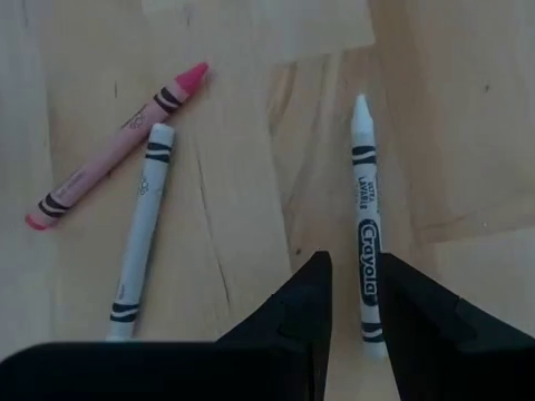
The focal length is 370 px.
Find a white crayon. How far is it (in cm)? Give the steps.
Location: (366, 256)
Endpoints: (360, 95), (375, 354)
Size in pixels = √((375 - 360)² + (354 - 95)²) = 259 px
True size ≈ 9.3 cm
Distance from the camera = focal length × true size / size in pixels = 370 × 9.3 / 259 = 13.3 cm
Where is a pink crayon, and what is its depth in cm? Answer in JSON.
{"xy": [114, 145], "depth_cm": 14.1}
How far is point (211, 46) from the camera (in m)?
0.15
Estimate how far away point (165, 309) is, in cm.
13.7
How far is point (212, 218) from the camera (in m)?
0.14
